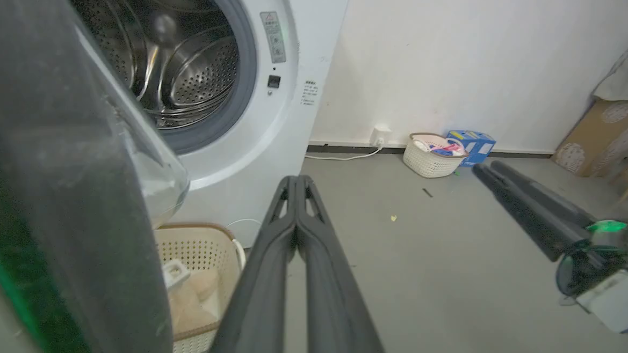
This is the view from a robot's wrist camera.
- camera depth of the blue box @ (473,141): 1.5 m.
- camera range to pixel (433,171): 1.4 m.
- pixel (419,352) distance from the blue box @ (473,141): 1.2 m.
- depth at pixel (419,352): 0.6 m.
